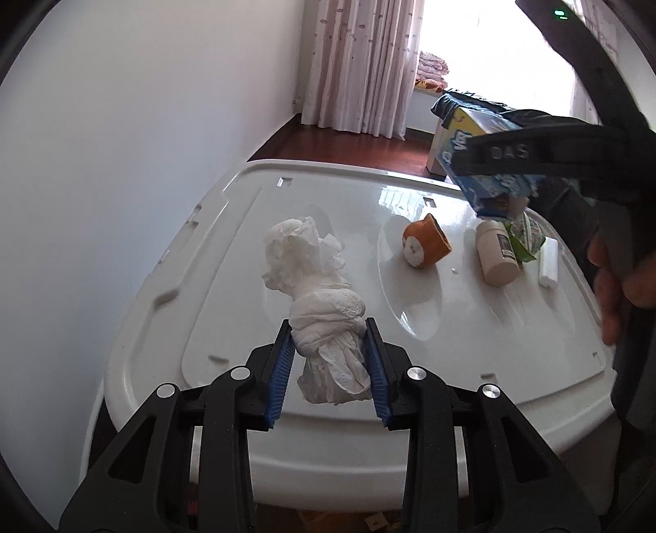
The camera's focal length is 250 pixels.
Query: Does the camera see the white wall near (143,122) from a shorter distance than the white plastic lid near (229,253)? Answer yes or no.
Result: no
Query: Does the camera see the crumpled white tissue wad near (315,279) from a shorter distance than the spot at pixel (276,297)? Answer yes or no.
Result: yes
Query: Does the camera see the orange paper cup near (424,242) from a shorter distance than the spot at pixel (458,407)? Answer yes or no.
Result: no
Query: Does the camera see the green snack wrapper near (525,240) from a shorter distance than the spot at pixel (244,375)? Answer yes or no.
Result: no
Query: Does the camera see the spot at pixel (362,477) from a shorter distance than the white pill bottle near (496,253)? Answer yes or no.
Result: yes
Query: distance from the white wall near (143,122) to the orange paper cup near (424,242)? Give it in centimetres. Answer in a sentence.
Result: Measured point to point, the white wall near (143,122) and the orange paper cup near (424,242) are 57.7 centimetres apart.
